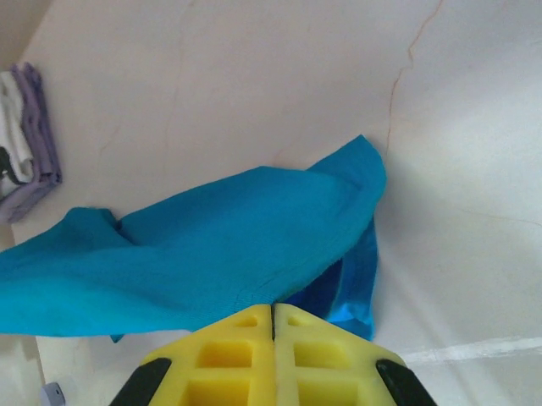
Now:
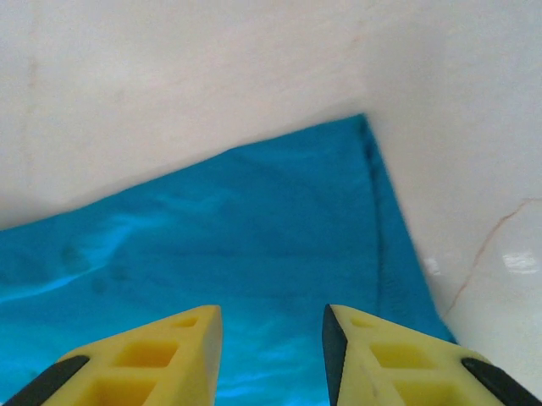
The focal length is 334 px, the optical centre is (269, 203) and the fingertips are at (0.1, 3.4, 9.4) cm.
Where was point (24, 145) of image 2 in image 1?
[165, 138]
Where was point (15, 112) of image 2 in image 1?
[164, 110]
